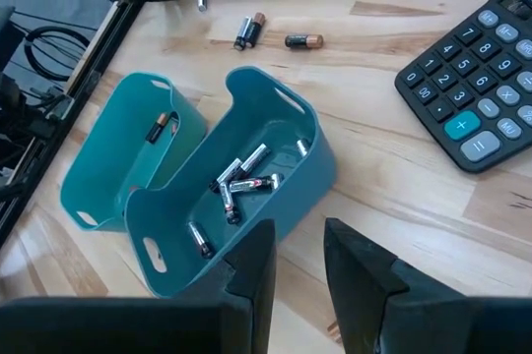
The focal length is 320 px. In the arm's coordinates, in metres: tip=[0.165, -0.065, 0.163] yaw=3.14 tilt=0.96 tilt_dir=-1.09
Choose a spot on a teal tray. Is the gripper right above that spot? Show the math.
Teal tray: at (121, 163)
Where the gripper would land: (407, 289)
Offset right in the picture ~ -0.360 m
Offset up in the picture ~ 0.199 m
Picture right, in the arm's axes = (cos(yaw), sin(yaw)) = (cos(3.14), sin(3.14)) = (-1.000, 0.002)
Picture up, in the arm's axes = (-sin(yaw), cos(yaw)) = (-0.002, -1.000)
Move = offset right * picture right + offset up * picture up = -0.360 * (-1.000, 0.002) + 0.199 * (-0.002, -1.000) = (0.360, -0.200) m
Goal = tip + move = (0.165, -0.065) + (0.360, -0.200) = (0.525, -0.265) m
Length of the move = sqrt(0.360**2 + (-0.200)**2) = 0.412 m
Lined up (within 0.02 m)? 0.412 >= 0.02, so no
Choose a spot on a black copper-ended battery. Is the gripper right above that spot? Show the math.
Black copper-ended battery: at (297, 40)
Where the gripper would land: (407, 289)
Offset right in the picture ~ -0.069 m
Offset up in the picture ~ 0.286 m
Picture right, in the arm's axes = (cos(yaw), sin(yaw)) = (cos(3.14), sin(3.14)) = (-1.000, 0.002)
Picture up, in the arm's axes = (-sin(yaw), cos(yaw)) = (-0.002, -1.000)
Move = offset right * picture right + offset up * picture up = -0.069 * (-1.000, 0.002) + 0.286 * (-0.002, -1.000) = (0.068, -0.286) m
Goal = tip + move = (0.165, -0.065) + (0.068, -0.286) = (0.233, -0.351) m
Length of the move = sqrt(0.068**2 + (-0.286)**2) = 0.294 m
Lined up (within 0.02 m)? 0.294 >= 0.02, so no
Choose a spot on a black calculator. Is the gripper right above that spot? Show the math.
Black calculator: at (487, 88)
Where the gripper would land: (407, 289)
Offset right in the picture ~ 0.086 m
Offset up in the picture ~ 0.134 m
Picture right, in the arm's axes = (cos(yaw), sin(yaw)) = (cos(3.14), sin(3.14)) = (-1.000, 0.002)
Picture up, in the arm's axes = (-sin(yaw), cos(yaw)) = (-0.002, -1.000)
Move = offset right * picture right + offset up * picture up = 0.086 * (-1.000, 0.002) + 0.134 * (-0.002, -1.000) = (-0.086, -0.134) m
Goal = tip + move = (0.165, -0.065) + (-0.086, -0.134) = (0.079, -0.199) m
Length of the move = sqrt((-0.086)**2 + (-0.134)**2) = 0.159 m
Lined up (within 0.02 m)? 0.159 >= 0.02, so no
